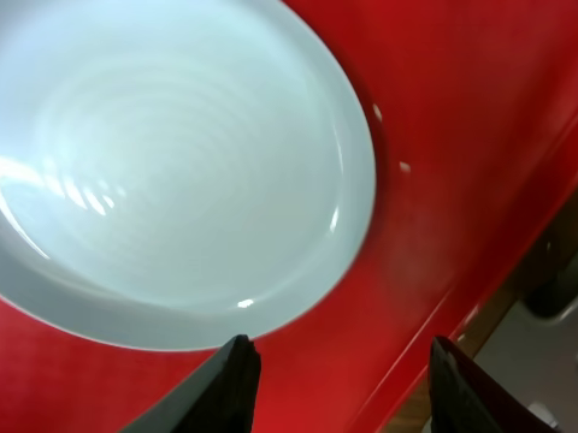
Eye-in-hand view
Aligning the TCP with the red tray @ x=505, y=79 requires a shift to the right.
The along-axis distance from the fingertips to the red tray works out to 12.2 centimeters.
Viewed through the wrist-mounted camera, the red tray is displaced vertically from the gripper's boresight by 5.0 centimeters up.
